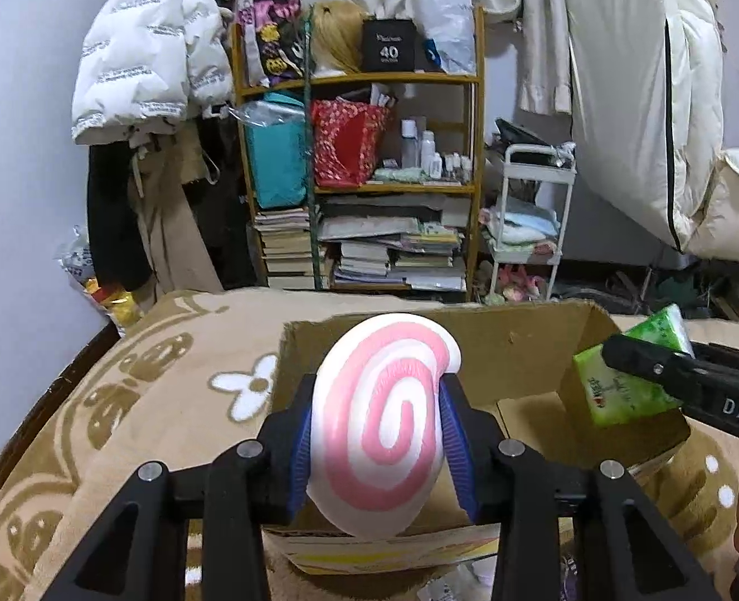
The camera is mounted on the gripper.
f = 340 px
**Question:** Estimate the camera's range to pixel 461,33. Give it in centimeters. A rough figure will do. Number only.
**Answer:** 69

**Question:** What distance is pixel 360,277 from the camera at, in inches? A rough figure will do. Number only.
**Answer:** 43

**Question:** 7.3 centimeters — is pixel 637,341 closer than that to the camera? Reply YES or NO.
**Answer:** NO

